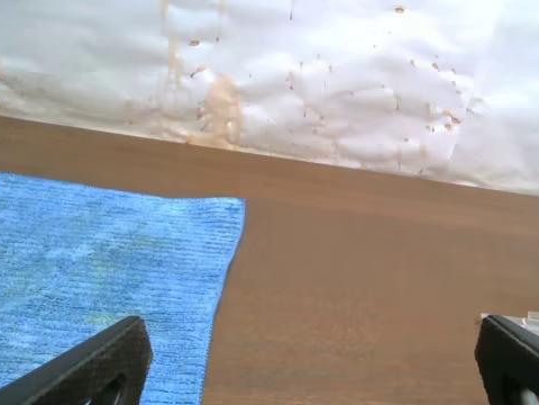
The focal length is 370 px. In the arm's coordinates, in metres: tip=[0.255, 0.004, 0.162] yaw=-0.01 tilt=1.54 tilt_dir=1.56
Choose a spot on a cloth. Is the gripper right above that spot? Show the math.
Cloth: at (76, 280)
Going straight down, the gripper lands: below the picture
Offset right in the picture ~ -0.186 m
Offset up in the picture ~ 0.165 m
Picture right, in the arm's axes = (cos(yaw), sin(yaw)) = (cos(-0.01), sin(-0.01)) = (1.000, -0.010)
Picture up, in the arm's axes = (-sin(yaw), cos(yaw)) = (0.010, 1.000)
Move = offset right * picture right + offset up * picture up = -0.186 * (1.000, -0.010) + 0.165 * (0.010, 1.000) = (-0.184, 0.167) m
New position = tip + move = (0.255, 0.004) + (-0.184, 0.167) = (0.071, 0.171) m
Distance to move = sqrt((-0.184)**2 + 0.167**2) = 0.248 m
Lined up (within 0.02 m)? 0.248 >= 0.02, so no
